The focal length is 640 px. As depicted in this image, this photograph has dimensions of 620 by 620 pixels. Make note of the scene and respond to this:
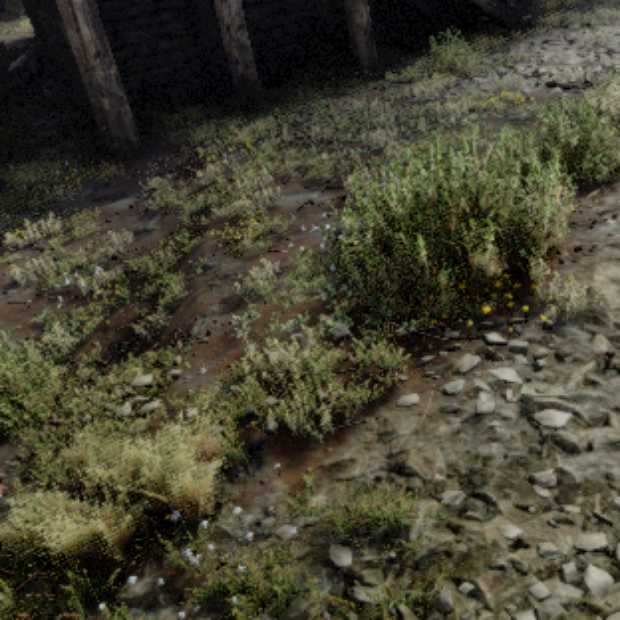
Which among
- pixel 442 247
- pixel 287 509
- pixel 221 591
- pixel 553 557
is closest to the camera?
pixel 553 557

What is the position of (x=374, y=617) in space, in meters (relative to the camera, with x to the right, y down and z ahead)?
(0.26, 1.21, 2.40)

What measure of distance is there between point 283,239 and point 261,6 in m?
9.25

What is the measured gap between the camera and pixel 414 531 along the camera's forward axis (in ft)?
8.91

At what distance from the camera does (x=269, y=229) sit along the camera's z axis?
21.1 feet

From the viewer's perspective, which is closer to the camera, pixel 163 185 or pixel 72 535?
pixel 72 535

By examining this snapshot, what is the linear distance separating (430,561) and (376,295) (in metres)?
2.40

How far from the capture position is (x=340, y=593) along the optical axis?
8.31ft

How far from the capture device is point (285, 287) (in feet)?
17.1

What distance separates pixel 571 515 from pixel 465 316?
178cm

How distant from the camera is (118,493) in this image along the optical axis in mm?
3326

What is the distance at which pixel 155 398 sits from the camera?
4.19 metres

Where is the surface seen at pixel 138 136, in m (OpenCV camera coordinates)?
(-2.81, -2.87, 11.38)

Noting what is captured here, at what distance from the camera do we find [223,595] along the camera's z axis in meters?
2.68

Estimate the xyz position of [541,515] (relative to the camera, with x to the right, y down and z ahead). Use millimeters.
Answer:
(1015, 900, 2615)

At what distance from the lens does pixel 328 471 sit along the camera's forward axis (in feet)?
10.5

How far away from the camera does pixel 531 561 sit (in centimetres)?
243

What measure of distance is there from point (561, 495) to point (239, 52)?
34.3 ft

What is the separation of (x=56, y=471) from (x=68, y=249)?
5.09 meters

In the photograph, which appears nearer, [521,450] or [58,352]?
[521,450]

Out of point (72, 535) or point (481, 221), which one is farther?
point (481, 221)

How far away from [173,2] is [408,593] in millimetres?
12955

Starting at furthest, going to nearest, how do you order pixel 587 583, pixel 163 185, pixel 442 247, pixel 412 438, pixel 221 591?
pixel 163 185, pixel 442 247, pixel 412 438, pixel 221 591, pixel 587 583
